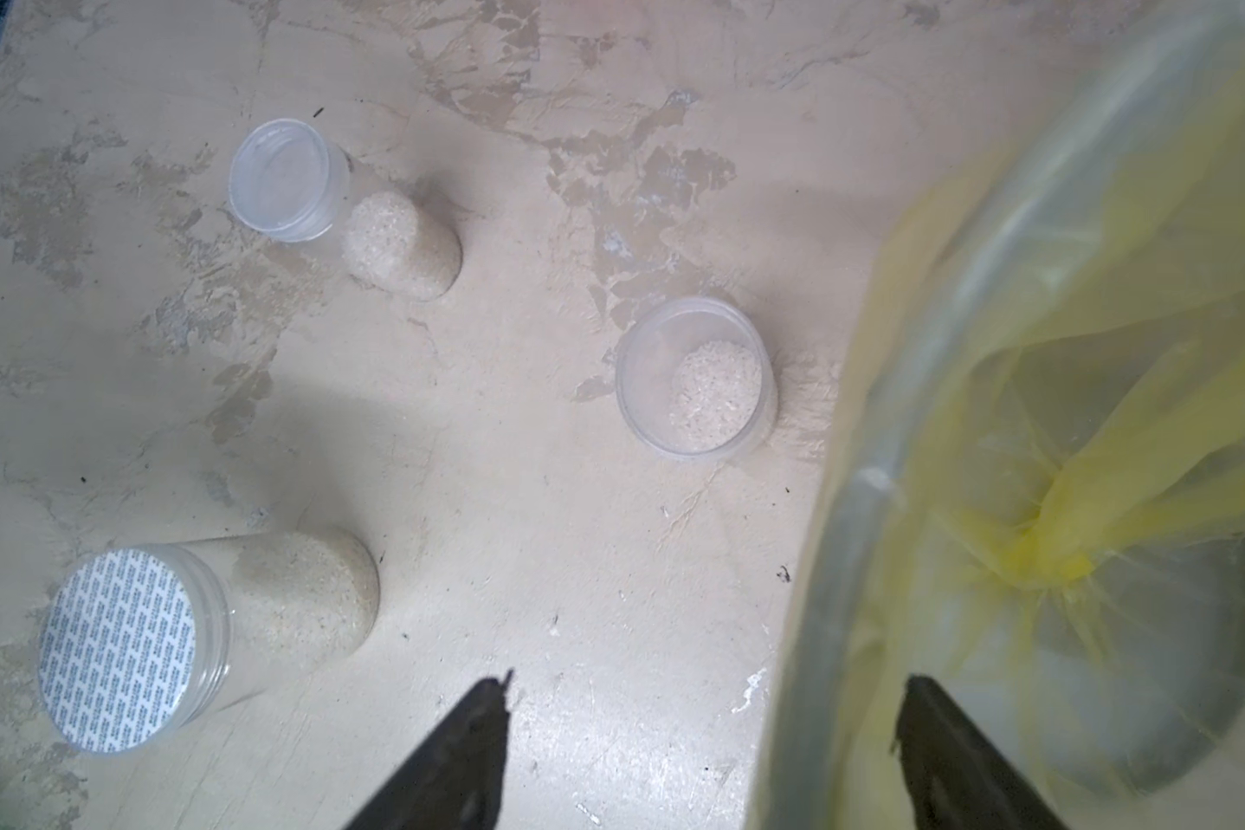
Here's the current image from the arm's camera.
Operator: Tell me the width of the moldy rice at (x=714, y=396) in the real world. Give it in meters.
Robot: Approx. 0.037 m
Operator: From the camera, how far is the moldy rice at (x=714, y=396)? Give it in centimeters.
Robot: Approx. 24.5 cm
